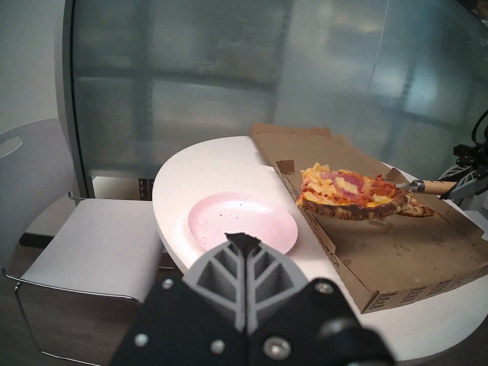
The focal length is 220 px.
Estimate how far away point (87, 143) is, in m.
0.951
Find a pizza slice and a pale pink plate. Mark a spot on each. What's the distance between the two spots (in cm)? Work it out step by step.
Pizza slice: pixel (342, 193), depth ≈ 28.9 cm
Pale pink plate: pixel (220, 214), depth ≈ 40.4 cm
Offset across the image ≈ 18.2 cm
Depth offset = 40.4 − 28.9 = 11.5 cm
Distance = √(offset across the image² + depth offset²) = √(18.2² + 11.5²) = 21.5 cm
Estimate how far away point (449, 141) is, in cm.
121.7
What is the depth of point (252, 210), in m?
0.426
